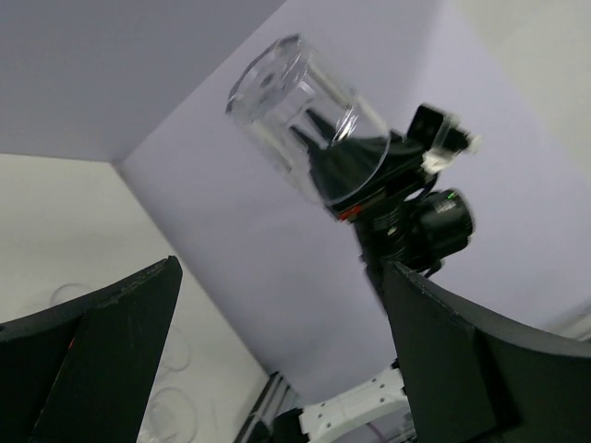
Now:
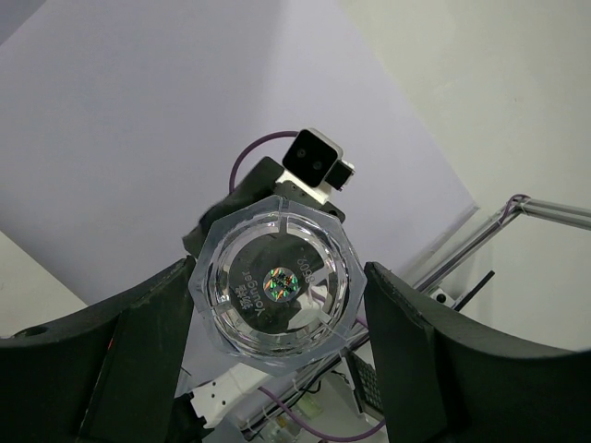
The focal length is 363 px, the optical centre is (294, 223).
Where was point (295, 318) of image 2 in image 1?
hidden
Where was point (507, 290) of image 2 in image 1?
out of view
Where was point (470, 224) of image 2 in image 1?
out of view
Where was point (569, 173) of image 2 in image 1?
out of view
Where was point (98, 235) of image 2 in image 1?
[237, 253]
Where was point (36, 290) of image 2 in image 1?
[186, 293]
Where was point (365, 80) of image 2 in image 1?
[508, 122]
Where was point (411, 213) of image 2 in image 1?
[556, 266]
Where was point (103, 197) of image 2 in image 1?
[246, 221]
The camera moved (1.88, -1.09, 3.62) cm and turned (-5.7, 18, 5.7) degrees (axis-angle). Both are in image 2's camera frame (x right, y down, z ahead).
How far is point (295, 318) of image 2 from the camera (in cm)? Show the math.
In image 1: hidden, so can't triangulate
Depth ≈ 14.4 cm
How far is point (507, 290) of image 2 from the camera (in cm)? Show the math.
In image 1: out of view, so can't triangulate
Depth ≈ 108.6 cm
